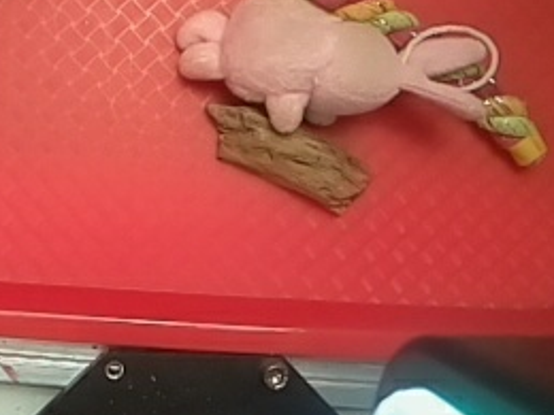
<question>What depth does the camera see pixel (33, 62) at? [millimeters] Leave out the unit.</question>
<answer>273</answer>
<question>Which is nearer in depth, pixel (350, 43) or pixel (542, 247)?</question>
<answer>pixel (350, 43)</answer>
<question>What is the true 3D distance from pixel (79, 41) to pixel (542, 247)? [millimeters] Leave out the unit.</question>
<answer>212</answer>
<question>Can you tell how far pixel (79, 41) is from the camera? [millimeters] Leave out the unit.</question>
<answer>278</answer>
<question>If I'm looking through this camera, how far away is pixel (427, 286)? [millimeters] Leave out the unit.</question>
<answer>315</answer>
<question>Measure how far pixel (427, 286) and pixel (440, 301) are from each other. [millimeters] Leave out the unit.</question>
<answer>8</answer>
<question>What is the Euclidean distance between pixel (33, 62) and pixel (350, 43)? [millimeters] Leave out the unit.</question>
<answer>125</answer>
